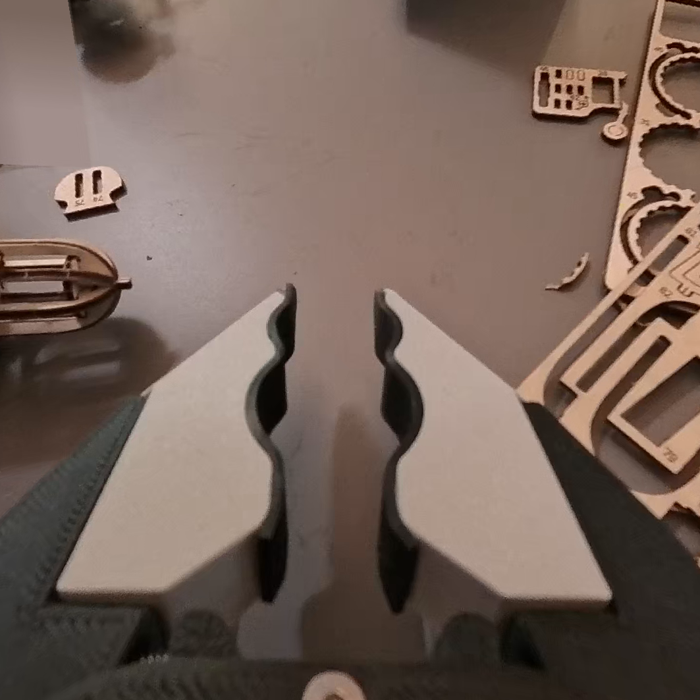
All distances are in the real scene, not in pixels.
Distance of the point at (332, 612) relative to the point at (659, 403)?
Roughly 117 millimetres.
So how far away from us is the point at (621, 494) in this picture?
78 millimetres from the camera.
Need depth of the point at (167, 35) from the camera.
It's 254 millimetres away.
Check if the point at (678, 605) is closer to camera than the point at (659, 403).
yes
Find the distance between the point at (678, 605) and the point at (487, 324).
roughly 125 millimetres
